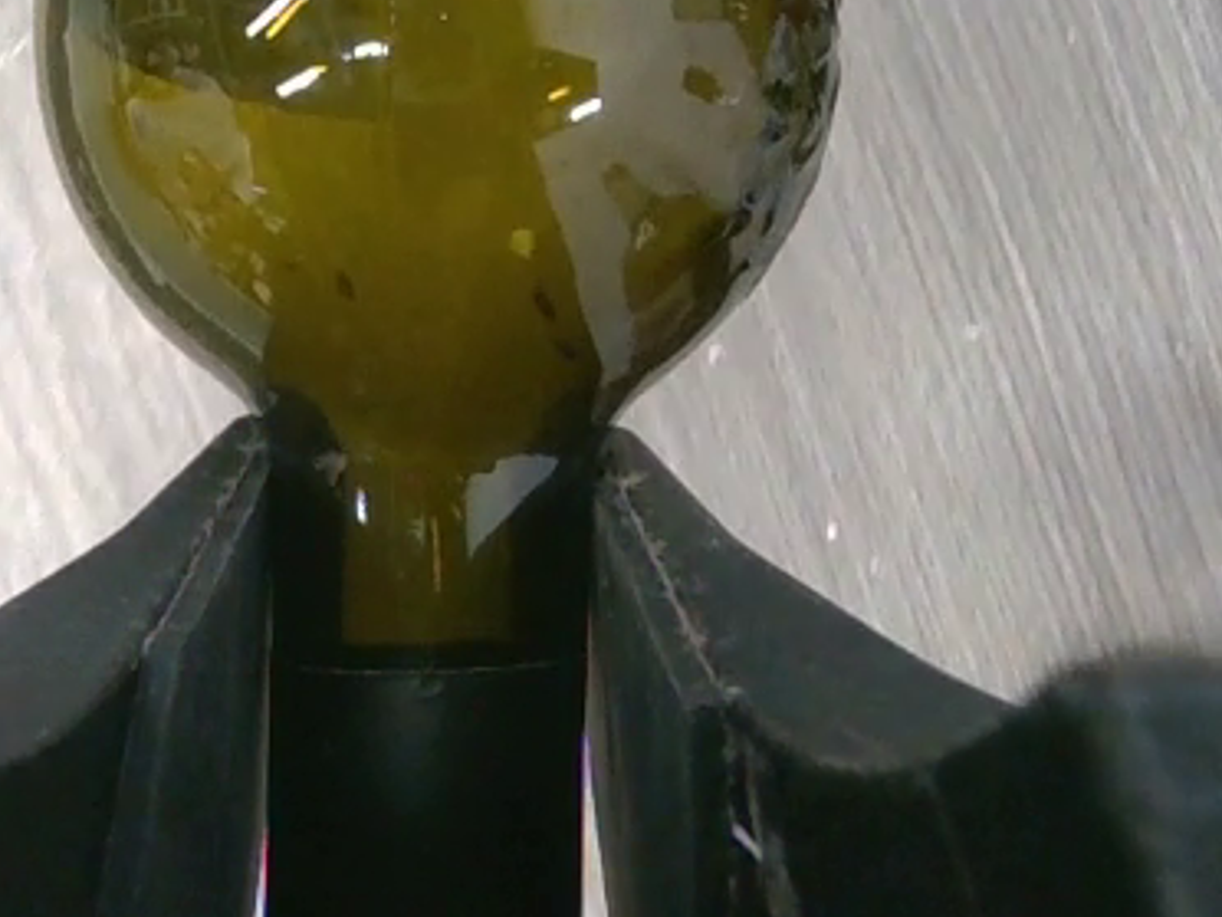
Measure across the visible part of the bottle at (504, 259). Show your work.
Physical size ≈ 5.8 cm
Edge pixels: (110, 259), (770, 259)
Size in the image = 770 − 110 = 660 px
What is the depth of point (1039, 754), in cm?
4.0
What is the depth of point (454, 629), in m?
0.119
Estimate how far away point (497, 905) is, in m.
0.117
